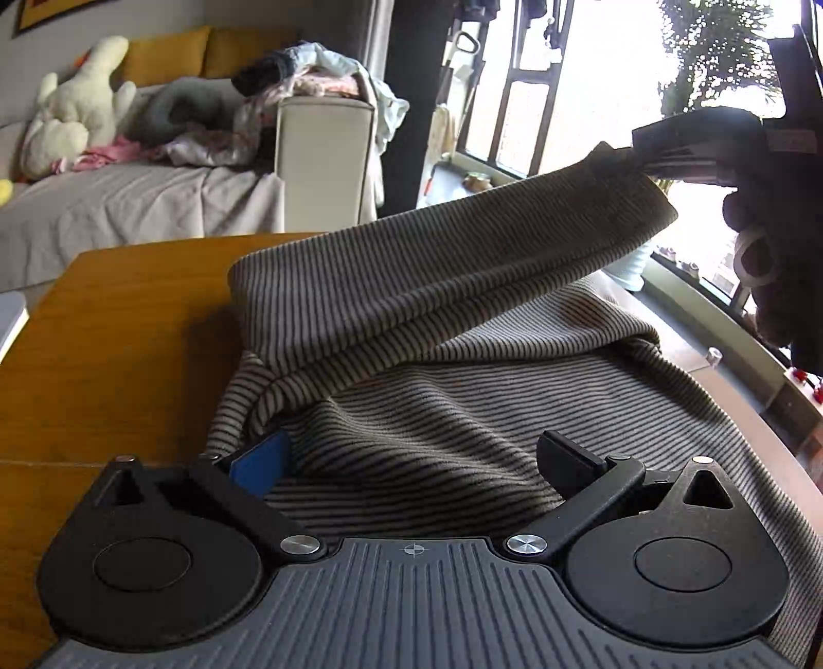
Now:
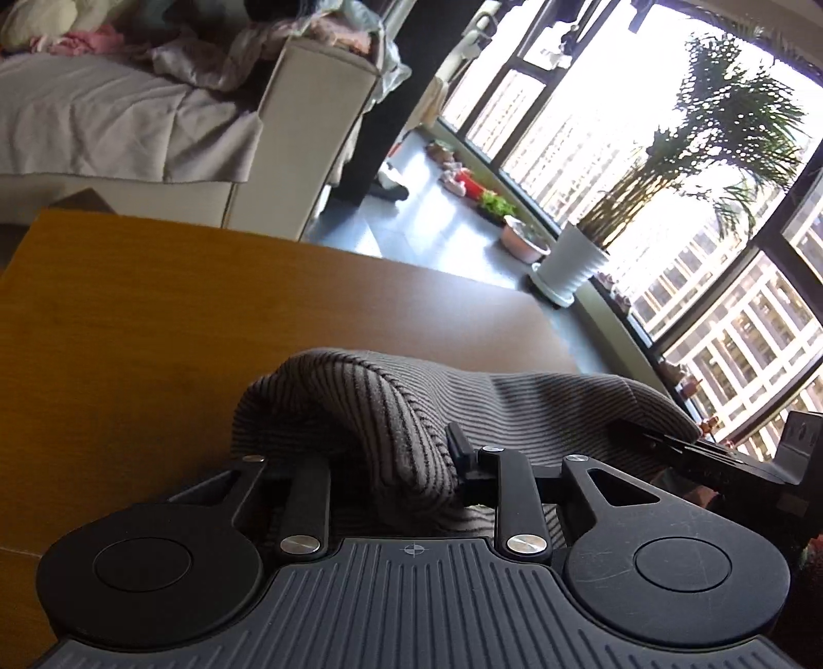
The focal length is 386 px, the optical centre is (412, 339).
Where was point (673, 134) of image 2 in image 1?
[675, 84]
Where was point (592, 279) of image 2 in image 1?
[654, 255]
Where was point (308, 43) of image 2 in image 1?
[300, 100]
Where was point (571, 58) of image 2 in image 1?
[560, 50]
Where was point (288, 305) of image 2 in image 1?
hidden
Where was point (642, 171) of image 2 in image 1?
hidden
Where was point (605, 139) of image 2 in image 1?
[620, 115]
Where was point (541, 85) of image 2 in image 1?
[545, 87]
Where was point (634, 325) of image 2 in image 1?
[708, 287]
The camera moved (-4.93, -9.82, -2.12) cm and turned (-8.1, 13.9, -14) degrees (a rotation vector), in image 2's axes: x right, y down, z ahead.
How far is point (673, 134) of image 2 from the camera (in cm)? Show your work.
Match in image 1: (675, 84)
Lens distortion: too large to triangulate
Depth by eye ≈ 143.9 cm
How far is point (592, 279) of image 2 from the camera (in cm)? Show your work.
Match in image 1: (654, 255)
Lens distortion: too large to triangulate
Depth by eye ≈ 206.2 cm
